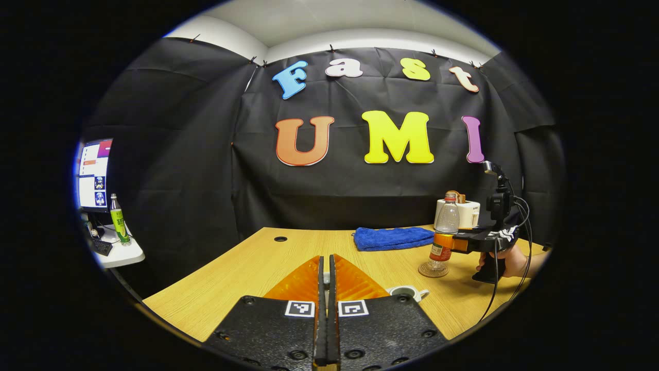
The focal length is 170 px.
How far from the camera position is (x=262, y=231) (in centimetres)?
66.8

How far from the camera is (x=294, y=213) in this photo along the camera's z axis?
783 mm

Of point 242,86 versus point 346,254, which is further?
point 242,86

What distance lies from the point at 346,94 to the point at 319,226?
0.805m

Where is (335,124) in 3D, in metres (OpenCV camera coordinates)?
(0.041, -0.363, 0.770)

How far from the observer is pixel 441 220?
313 millimetres

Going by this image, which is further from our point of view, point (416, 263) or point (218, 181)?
point (218, 181)

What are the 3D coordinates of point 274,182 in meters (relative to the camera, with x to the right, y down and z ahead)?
(-0.262, -0.037, 0.788)

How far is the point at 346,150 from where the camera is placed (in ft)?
2.454

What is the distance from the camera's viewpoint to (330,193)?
0.742 meters

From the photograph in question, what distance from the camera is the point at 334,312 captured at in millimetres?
65

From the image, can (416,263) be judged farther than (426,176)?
No

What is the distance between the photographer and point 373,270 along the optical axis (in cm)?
37.2

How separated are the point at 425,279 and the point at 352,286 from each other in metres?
0.339

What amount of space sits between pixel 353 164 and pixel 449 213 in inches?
19.83

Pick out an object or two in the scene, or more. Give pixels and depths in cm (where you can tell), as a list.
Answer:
- white teapot (407, 290)
- green bottle (118, 221)
- coaster (432, 273): 29.8 cm
- wooden table (247, 268): 34.6 cm

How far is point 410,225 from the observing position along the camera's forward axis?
2.309 ft

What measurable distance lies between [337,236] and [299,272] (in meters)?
0.554
